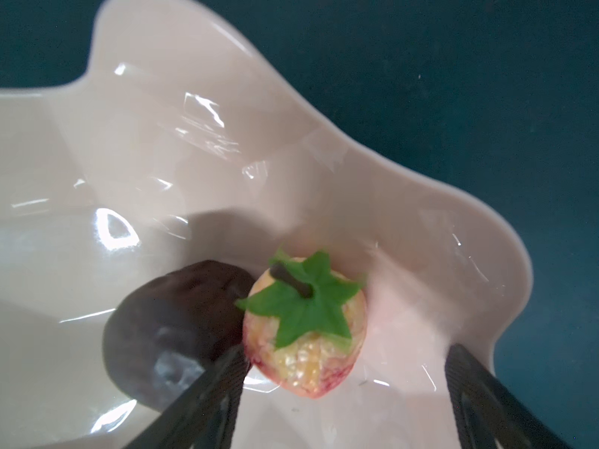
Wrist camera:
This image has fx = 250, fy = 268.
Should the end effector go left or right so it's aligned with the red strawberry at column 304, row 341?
Pretty sure it's left.

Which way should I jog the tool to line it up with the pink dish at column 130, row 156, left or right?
Should be left.

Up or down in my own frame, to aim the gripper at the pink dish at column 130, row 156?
Move the gripper up.

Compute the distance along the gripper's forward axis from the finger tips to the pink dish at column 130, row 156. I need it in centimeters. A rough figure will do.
4 cm ahead.

